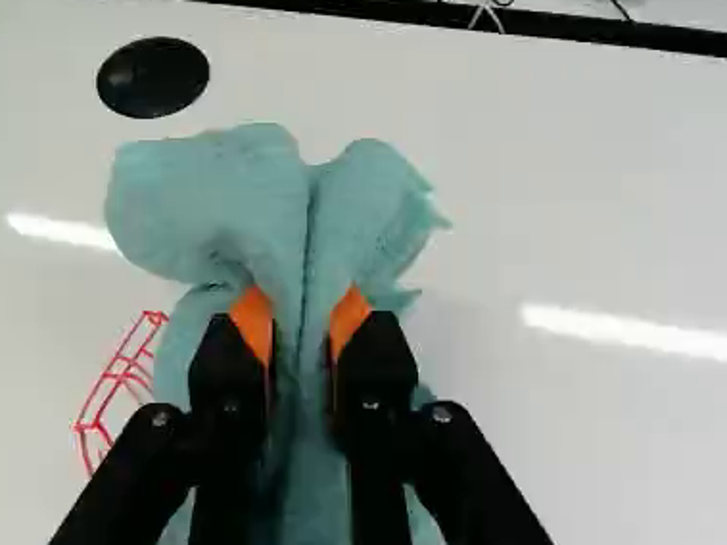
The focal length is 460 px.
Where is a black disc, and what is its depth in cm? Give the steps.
Location: (152, 79)
Edge pixels: (96, 77), (208, 77)
Apparent span = 208 - 96 = 112 px
Physical span: about 8.5 cm
Distance = focal length * physical span / apparent span = 460 * 8.5 / 112 = 34.9 cm
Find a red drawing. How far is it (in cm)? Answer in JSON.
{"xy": [108, 398], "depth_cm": 24.0}
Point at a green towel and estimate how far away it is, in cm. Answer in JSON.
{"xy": [210, 206], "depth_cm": 16.0}
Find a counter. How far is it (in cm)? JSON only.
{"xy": [668, 513], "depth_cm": 21.8}
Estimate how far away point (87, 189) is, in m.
0.301
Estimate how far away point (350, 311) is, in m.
0.135
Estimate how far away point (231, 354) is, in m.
0.122
